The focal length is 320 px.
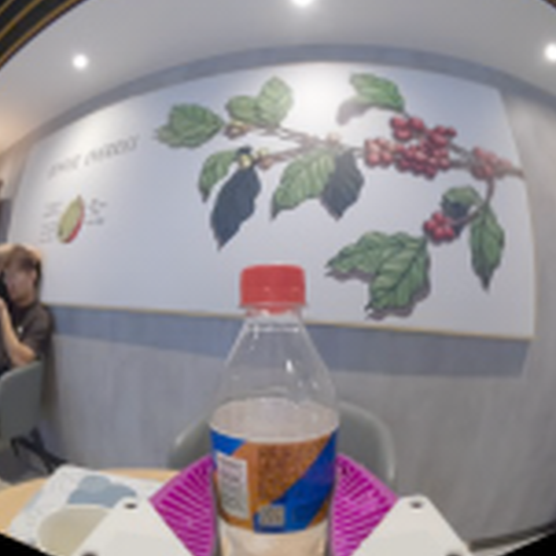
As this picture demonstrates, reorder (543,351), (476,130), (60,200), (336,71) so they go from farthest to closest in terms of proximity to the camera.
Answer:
(60,200) → (336,71) → (476,130) → (543,351)

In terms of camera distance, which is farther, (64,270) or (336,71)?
(64,270)

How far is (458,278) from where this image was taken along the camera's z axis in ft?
3.40

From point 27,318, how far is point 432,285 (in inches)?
75.43

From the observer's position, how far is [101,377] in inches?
51.03

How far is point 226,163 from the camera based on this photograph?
1.27 metres

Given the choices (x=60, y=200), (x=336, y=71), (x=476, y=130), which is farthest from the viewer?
(x=60, y=200)

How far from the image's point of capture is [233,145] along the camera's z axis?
1.28 metres

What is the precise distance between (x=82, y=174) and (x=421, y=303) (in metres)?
1.77

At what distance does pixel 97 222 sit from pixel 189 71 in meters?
0.94

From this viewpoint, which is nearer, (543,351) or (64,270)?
(543,351)

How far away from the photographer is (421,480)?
3.220 feet

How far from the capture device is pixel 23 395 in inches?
43.83

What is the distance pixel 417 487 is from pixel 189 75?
87.35 inches

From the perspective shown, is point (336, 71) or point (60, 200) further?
point (60, 200)

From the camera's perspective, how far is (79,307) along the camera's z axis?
4.493ft

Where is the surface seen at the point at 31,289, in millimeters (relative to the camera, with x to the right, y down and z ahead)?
(-1359, -4, 1392)

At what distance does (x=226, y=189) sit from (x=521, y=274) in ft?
3.97

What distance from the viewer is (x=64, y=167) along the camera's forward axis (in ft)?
5.08

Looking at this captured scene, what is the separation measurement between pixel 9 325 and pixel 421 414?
1.90 metres

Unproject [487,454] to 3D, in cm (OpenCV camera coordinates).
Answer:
(85.7, 66.6, 93.8)

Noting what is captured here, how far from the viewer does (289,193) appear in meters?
1.20

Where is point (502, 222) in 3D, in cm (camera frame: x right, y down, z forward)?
(86.9, -25.5, 102.1)
